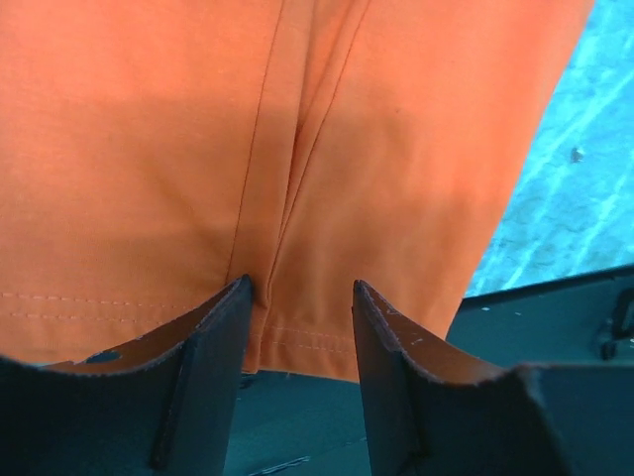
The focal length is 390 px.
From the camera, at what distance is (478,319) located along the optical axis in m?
0.210

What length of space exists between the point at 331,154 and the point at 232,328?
77mm

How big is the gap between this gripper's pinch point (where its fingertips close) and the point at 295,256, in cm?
1.5

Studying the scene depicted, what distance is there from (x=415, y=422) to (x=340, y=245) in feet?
0.358

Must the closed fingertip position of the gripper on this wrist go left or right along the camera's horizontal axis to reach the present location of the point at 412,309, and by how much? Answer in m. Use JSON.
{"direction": "right", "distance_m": 0.052}

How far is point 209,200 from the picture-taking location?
0.142 m

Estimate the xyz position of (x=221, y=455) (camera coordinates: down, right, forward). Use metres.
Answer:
(0.061, -0.027, 0.110)

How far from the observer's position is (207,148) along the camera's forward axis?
0.137 metres

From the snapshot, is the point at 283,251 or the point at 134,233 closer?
the point at 134,233

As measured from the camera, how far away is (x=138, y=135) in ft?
0.424

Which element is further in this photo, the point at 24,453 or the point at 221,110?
the point at 221,110

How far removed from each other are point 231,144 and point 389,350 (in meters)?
0.094

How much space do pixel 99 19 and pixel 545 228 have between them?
22.2 cm

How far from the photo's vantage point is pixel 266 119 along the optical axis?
14.1cm

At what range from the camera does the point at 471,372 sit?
39 mm

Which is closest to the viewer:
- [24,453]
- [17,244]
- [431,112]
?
[24,453]

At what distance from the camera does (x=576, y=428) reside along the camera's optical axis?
3.0 centimetres

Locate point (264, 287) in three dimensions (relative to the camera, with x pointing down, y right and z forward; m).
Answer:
(0.019, -0.021, 0.157)

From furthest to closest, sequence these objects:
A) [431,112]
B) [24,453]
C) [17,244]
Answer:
[431,112] → [17,244] → [24,453]

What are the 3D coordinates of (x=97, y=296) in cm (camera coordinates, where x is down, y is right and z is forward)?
(2.0, -7.8, 13.7)

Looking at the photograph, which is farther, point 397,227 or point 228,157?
point 397,227

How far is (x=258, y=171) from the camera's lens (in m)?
0.144

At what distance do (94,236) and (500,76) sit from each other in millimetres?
176

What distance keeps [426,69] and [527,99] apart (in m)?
0.054

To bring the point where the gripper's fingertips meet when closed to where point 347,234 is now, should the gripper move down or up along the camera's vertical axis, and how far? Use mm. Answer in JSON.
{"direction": "up", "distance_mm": 20}

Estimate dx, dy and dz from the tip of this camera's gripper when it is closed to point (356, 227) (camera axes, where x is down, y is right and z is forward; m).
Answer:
(-0.023, 0.023, 0.016)

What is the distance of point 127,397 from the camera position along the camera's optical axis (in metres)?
0.055
